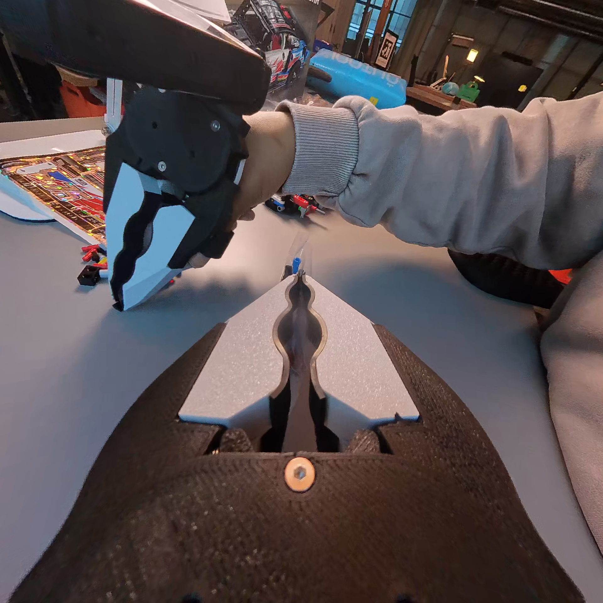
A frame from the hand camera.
The camera sees the point at x=580, y=577 at a depth of 6.3 inches.
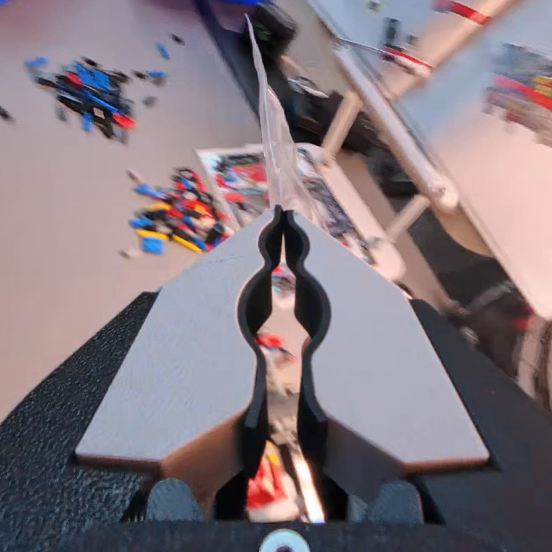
The camera sees the point at x=259, y=7 at a depth of 25.3 inches.
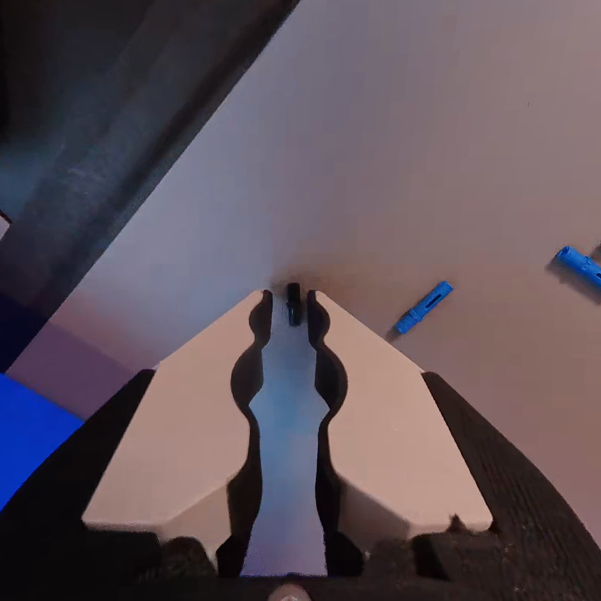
The camera sees the point at x=363, y=197 at a depth of 5.7 inches.
